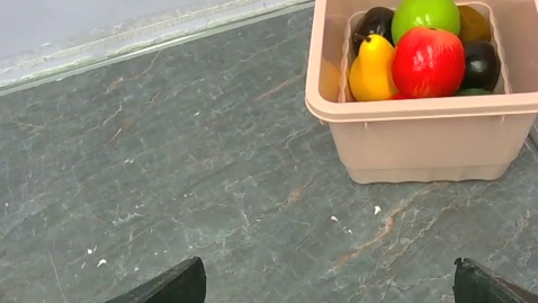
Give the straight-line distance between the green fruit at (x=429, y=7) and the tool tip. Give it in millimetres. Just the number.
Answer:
434
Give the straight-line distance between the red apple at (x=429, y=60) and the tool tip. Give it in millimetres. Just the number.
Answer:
351
